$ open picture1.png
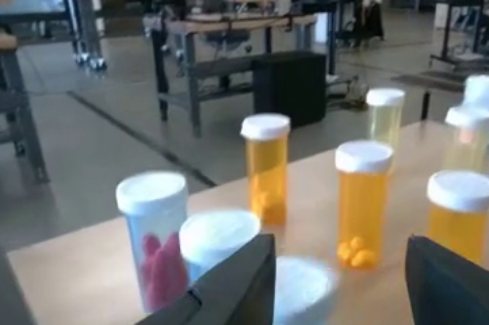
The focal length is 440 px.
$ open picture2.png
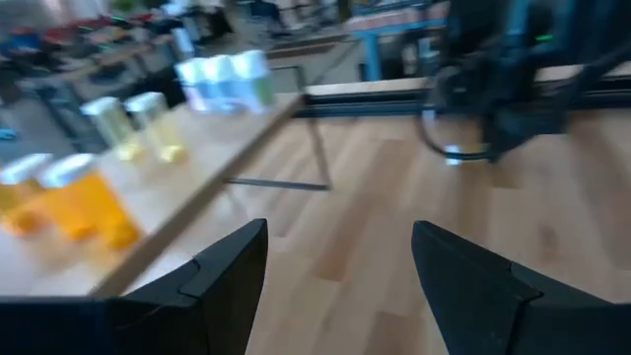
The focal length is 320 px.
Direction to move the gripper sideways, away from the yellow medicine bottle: right.
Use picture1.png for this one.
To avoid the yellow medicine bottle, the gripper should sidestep left.
